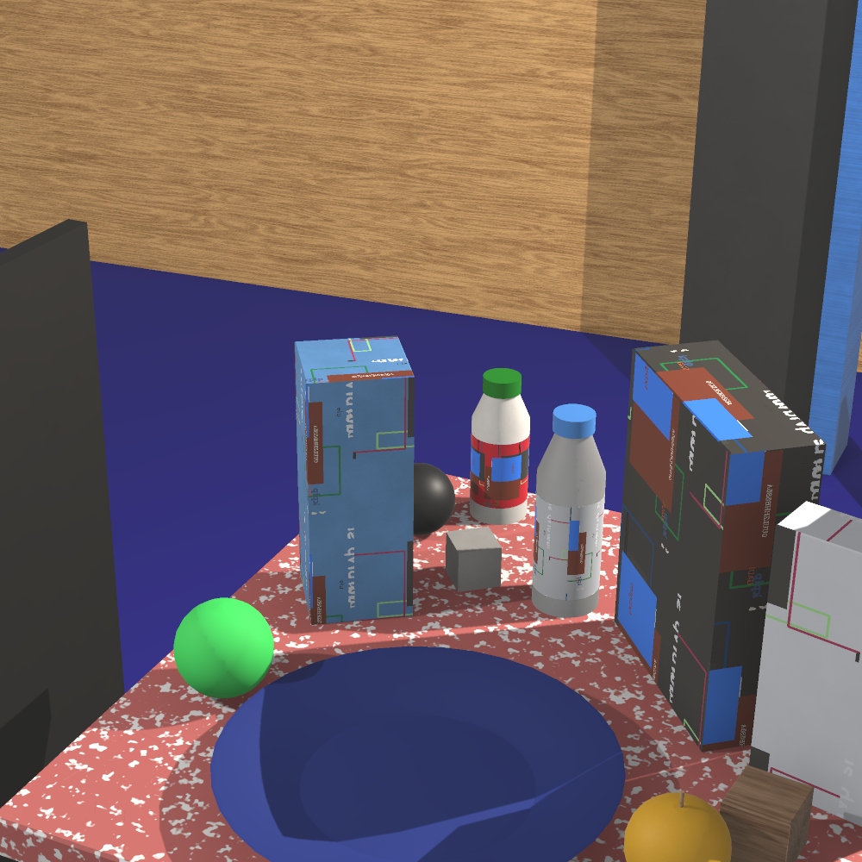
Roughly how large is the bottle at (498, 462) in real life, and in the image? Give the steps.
Physical size ≈ 12.6 cm
Edges: (497, 524), (502, 368)
Apparent size = √((502 − 497)² + (524 − 368)²) = 156 px
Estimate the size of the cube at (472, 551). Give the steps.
Physical size ≈ 4.6 cm
Edges: (469, 528), (477, 589)
Apparent size = √((477 − 469)² + (589 − 528)²) = 62 px
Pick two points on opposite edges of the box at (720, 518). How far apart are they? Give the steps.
Physical size ≈ 25.9 cm
Edges: (705, 751), (732, 354)
Apparent size = √((732 − 705)² + (751 − 354)²) = 398 px
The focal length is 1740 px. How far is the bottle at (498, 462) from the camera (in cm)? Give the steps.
Depth = focal length × physical size ÷ apparent size = 1740 × 12.6 ÷ 156 = 140.5 cm
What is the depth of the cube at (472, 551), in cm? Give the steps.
Depth = focal length × physical size ÷ apparent size = 1740 × 4.6 ÷ 62 = 129.1 cm
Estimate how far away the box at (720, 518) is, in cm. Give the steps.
Depth = focal length × physical size ÷ apparent size = 1740 × 25.9 ÷ 398 = 113.2 cm
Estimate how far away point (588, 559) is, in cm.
124.6
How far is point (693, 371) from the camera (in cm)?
113.1
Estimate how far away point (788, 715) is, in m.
1.057
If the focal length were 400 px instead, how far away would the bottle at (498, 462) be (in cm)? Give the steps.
Depth = focal length × physical size ÷ apparent size = 400 × 12.6 ÷ 156 = 32.3 cm
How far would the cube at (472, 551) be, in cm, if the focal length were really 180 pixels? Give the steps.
Depth = focal length × physical size ÷ apparent size = 180 × 4.6 ÷ 62 = 13.4 cm
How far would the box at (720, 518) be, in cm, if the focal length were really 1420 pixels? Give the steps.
Depth = focal length × physical size ÷ apparent size = 1420 × 25.9 ÷ 398 = 92.4 cm
